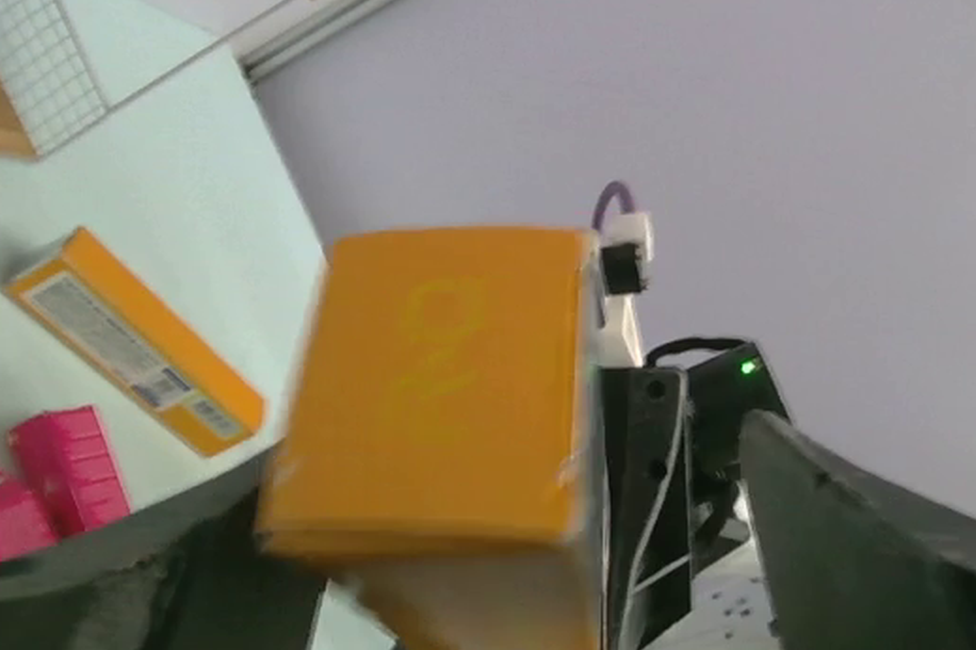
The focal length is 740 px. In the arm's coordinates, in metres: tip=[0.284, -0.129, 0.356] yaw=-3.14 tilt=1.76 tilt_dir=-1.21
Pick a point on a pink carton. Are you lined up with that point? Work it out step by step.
Pink carton: at (61, 447)
Spot straight below the gripper: left of the picture
Offset right in the picture ≈ 0.005 m
Offset up in the picture ≈ 0.215 m
Picture right, in the arm's axes = (cos(yaw), sin(yaw)) = (cos(-3.14), sin(-3.14)) = (-1.000, -0.002)
Picture up, in the arm's axes = (-sin(yaw), cos(yaw)) = (0.002, -1.000)
Move = offset right * picture right + offset up * picture up = 0.005 * (-1.000, -0.002) + 0.215 * (0.002, -1.000) = (-0.005, -0.215) m
Goal = tip + move = (0.284, -0.129) + (-0.005, -0.215) = (0.279, -0.344) m
Distance to move = sqrt((-0.005)^2 + (-0.215)^2) = 0.215 m
Lined up (within 0.02 m)? 0.215 >= 0.02, so no
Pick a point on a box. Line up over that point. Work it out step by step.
Box: at (81, 292)
Spot straight below the gripper: left of the picture
Offset right in the picture ≈ -0.055 m, after correcting for the viewing angle (in raw pixels, the point is right of the landing spot)
Offset up in the picture ≈ 0.306 m
Picture right, in the arm's axes = (cos(yaw), sin(yaw)) = (cos(-3.14), sin(-3.14)) = (-1.000, -0.002)
Picture up, in the arm's axes = (-sin(yaw), cos(yaw)) = (0.002, -1.000)
Move = offset right * picture right + offset up * picture up = -0.055 * (-1.000, -0.002) + 0.306 * (0.002, -1.000) = (0.056, -0.306) m
Goal = tip + move = (0.284, -0.129) + (0.056, -0.306) = (0.340, -0.435) m
Distance to move = sqrt(0.056^2 + (-0.306)^2) = 0.311 m
Already lined up (within 0.02 m)? 0.311 >= 0.02, so no
